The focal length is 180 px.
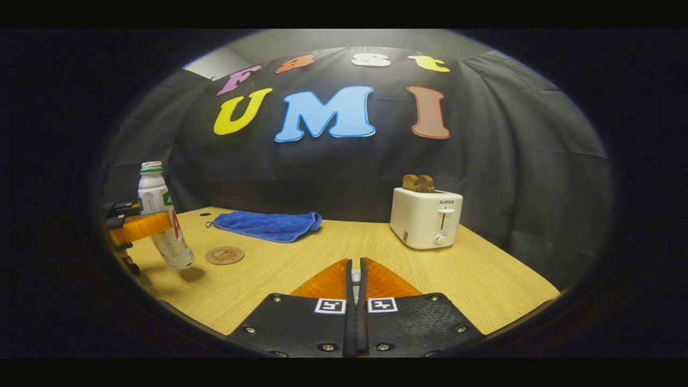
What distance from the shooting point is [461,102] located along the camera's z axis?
1.558 ft

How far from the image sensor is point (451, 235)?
0.33 metres

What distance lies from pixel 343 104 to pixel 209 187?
29.11 inches

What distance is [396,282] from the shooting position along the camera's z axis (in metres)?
0.09

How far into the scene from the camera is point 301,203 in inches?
23.96

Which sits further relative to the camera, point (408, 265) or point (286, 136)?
point (286, 136)

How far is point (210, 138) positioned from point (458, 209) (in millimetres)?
987

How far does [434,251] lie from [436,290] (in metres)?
0.16

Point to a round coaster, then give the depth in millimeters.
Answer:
(224, 255), 278 millimeters

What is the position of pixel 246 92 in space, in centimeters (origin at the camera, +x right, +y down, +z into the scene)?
(-49.7, -60.9, 58.9)

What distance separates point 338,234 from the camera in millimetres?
482

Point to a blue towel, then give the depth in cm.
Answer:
[268, 224], 44.7 cm

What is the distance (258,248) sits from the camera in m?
0.35

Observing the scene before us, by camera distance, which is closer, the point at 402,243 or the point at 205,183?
the point at 402,243

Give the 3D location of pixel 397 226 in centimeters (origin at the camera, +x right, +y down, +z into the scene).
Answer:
(14.7, 9.1, 45.5)

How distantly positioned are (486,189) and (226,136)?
1.10 m

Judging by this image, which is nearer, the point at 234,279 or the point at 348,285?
the point at 348,285

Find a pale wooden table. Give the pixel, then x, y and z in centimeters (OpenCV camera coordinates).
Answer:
[301, 269], at (-8.0, 14.8, 28.2)

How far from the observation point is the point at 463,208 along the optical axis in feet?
1.74

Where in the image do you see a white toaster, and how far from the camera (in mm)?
(426, 216), 327 mm

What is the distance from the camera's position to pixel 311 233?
48.1 centimetres
